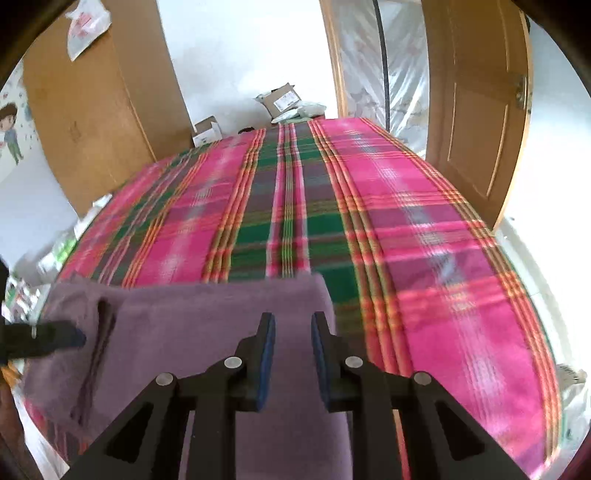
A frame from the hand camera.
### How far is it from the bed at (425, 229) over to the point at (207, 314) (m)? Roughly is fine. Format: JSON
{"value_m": 0.22}

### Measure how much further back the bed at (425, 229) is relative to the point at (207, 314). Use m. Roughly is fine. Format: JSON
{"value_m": 0.05}

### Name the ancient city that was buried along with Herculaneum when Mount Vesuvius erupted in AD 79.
Pompeii was buried along with Herculaneum in that eruption.

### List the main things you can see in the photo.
There is a folded purple cloth on a plaid-covered surface, a wooden door, a large brown panel, small boxes, a white plastic bag and two black gripper jaws.

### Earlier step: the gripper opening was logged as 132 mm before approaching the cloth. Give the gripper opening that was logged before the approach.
The logged gripper opening was 132 mm.

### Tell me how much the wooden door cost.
The photo can't show its price.

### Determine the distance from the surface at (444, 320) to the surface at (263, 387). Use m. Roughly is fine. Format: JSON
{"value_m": 0.14}

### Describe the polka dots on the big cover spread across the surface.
It has a plaid pattern, not polka dots.

